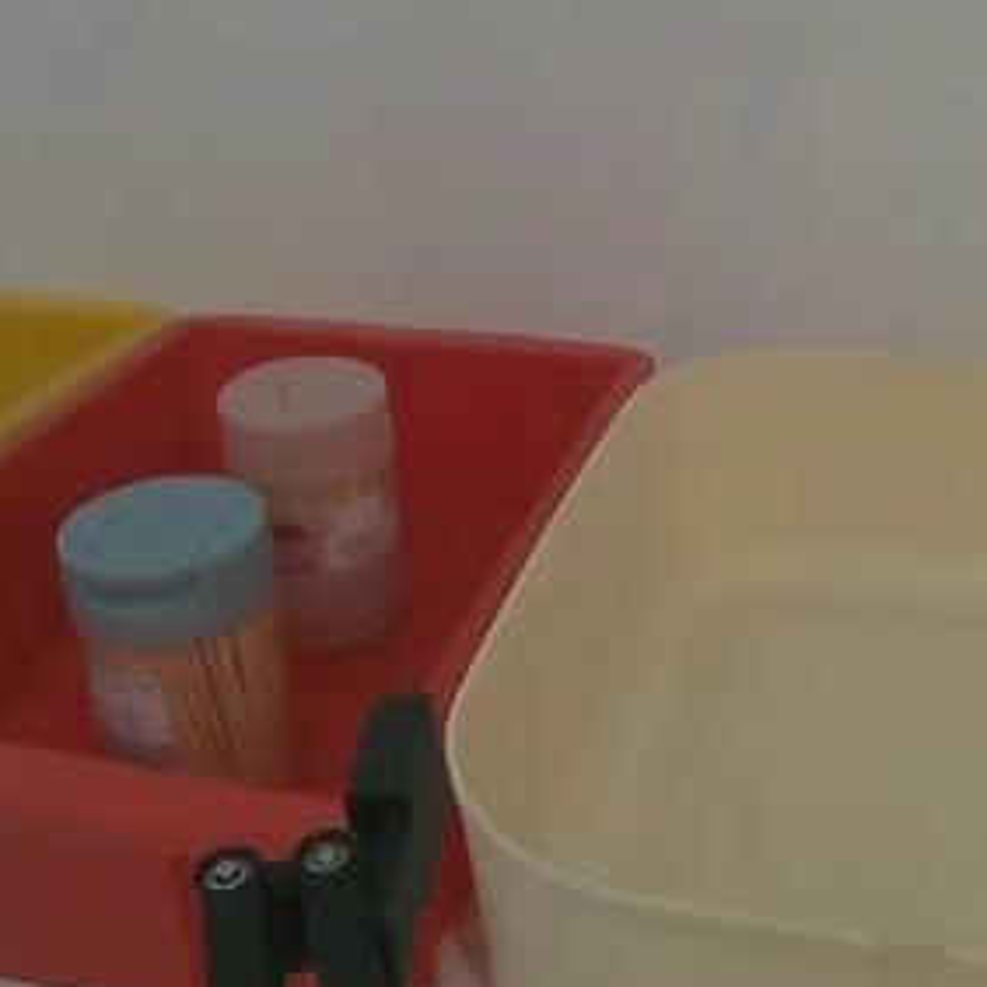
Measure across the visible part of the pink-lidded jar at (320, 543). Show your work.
Physical span ≈ 8.9 cm
Endpoints: (297, 357), (333, 645)
Span in the image = √((333 - 297)² + (645 - 357)²) = 290 px
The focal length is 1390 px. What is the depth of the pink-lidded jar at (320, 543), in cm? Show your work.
Distance = focal length × physical span / span in the image = 1390 × 8.9 / 290 = 42.7 cm
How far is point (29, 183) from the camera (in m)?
0.583
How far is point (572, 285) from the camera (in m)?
0.555
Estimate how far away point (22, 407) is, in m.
0.428
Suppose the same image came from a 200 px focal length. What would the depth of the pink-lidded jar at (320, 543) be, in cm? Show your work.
Distance = focal length × physical span / span in the image = 200 × 8.9 / 290 = 6.1 cm
